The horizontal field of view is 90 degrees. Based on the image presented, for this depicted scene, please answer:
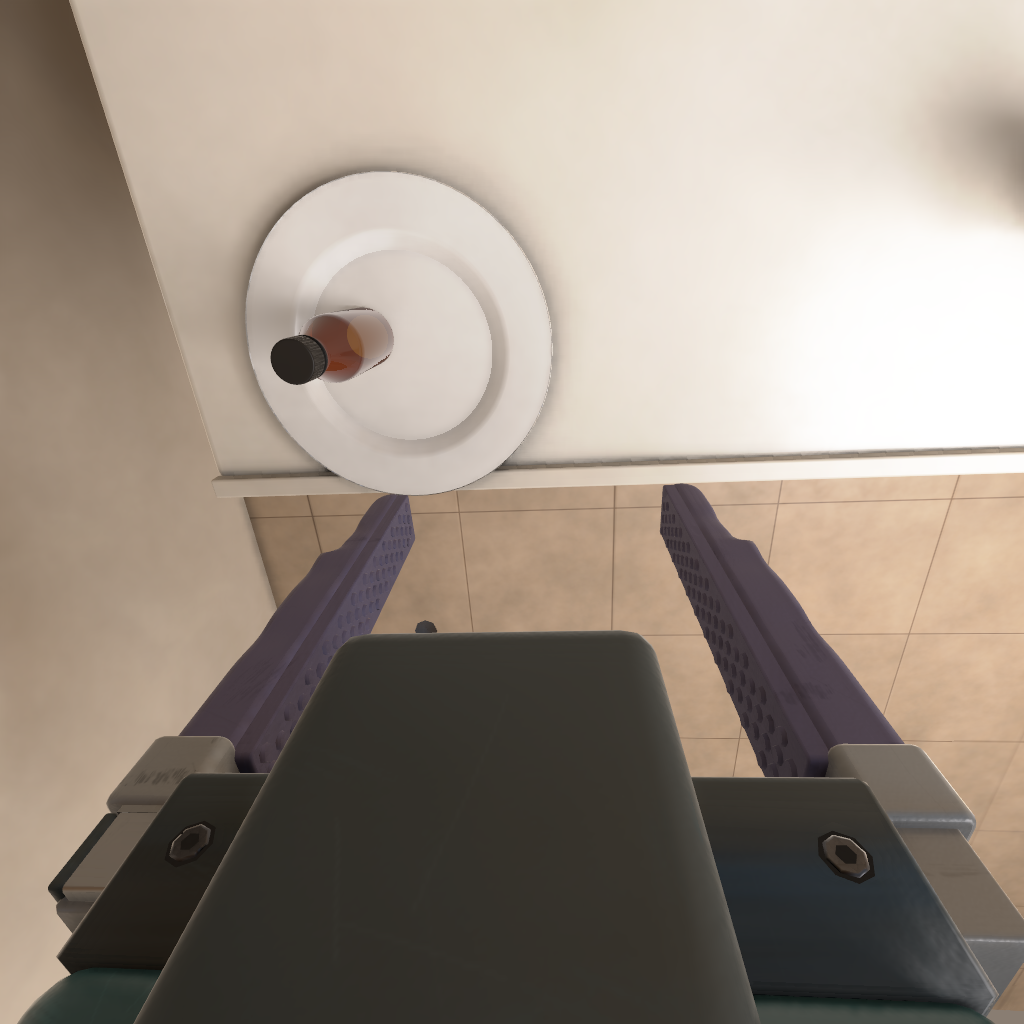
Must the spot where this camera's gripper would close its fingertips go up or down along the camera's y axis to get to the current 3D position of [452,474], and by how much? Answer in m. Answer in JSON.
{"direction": "up", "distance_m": 0.035}

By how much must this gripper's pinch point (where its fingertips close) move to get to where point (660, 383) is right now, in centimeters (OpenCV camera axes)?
(12.1, -11.2, 27.8)

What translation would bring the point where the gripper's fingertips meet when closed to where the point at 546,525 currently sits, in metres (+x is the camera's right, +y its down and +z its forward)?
(0.094, 0.039, 1.343)

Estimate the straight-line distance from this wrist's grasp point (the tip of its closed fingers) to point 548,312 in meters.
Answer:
0.292

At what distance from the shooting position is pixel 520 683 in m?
0.044

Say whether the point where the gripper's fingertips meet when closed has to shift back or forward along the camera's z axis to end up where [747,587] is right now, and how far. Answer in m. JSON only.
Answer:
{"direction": "back", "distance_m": 0.061}

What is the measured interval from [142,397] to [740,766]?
2155 millimetres

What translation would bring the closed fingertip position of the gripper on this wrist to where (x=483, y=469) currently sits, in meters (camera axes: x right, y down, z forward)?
(-0.033, -0.039, 0.304)

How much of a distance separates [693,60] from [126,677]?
1.395m

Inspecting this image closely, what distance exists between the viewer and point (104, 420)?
1.077 meters

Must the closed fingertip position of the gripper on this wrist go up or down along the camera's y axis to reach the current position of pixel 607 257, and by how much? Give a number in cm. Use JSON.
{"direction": "up", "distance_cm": 20.2}

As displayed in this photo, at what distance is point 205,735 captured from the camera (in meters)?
0.081

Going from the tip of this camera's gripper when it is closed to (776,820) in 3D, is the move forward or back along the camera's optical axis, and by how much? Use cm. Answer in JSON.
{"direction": "back", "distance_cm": 11.5}

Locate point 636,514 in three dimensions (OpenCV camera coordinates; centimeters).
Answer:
(35.7, 0.7, 147.6)

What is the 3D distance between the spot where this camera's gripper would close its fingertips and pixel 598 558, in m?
1.406

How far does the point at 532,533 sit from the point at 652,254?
1152 mm

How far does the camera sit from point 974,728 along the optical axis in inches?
67.33

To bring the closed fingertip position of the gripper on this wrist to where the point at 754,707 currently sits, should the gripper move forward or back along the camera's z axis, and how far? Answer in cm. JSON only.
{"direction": "back", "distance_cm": 7.9}

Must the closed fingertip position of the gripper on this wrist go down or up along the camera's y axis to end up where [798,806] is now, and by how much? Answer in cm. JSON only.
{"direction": "down", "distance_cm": 3.1}

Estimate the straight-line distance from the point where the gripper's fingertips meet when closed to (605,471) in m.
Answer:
0.317
